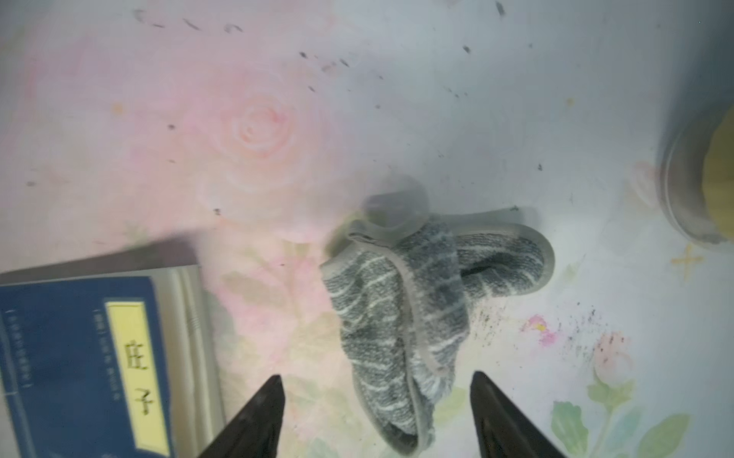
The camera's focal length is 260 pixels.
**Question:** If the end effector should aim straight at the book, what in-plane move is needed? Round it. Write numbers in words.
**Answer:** Left: seventeen centimetres and down: six centimetres.

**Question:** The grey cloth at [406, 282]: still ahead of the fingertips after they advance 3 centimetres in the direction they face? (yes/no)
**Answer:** Yes.

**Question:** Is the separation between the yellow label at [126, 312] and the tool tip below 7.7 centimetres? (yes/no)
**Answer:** No.

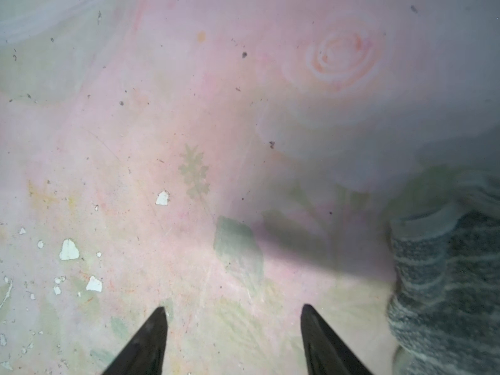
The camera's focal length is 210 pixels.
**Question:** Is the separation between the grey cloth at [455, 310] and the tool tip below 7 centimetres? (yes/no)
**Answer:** No.

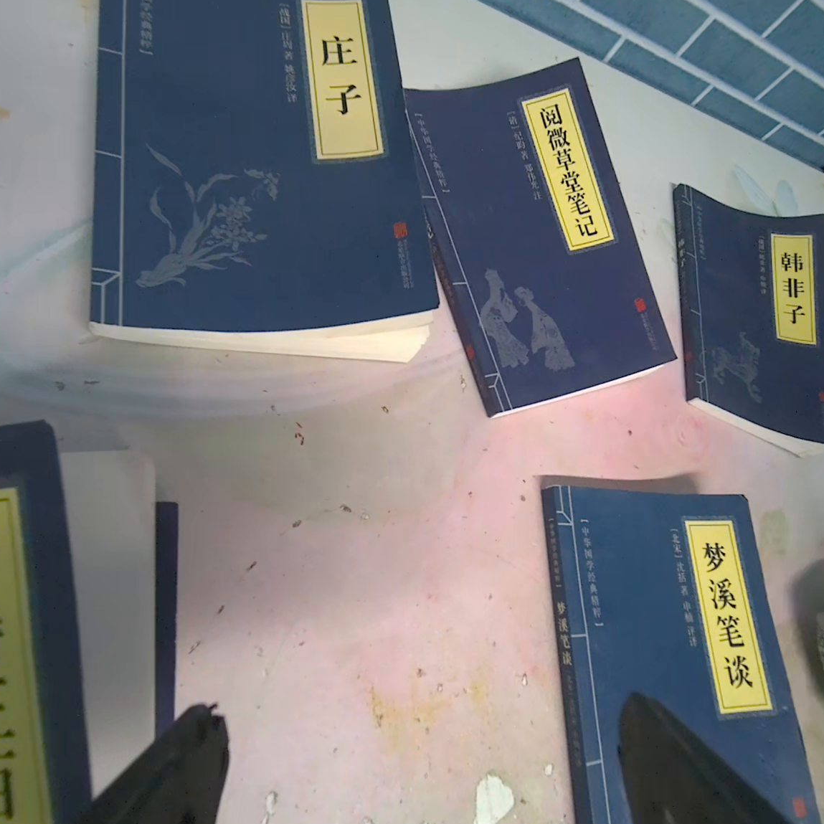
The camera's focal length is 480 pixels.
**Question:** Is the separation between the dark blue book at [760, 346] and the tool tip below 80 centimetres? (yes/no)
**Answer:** Yes.

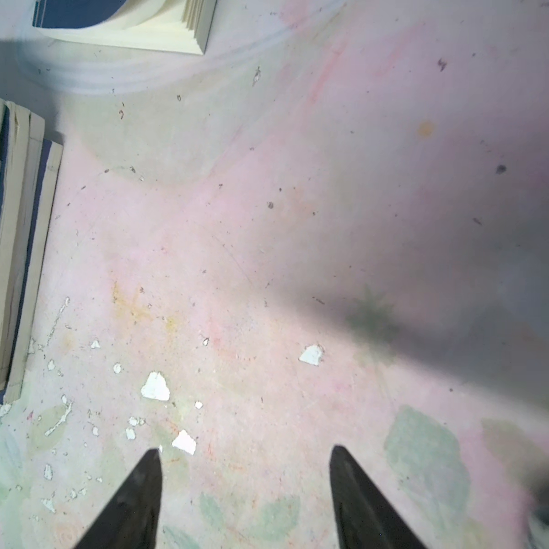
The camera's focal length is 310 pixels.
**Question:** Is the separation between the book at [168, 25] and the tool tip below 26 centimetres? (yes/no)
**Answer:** Yes.

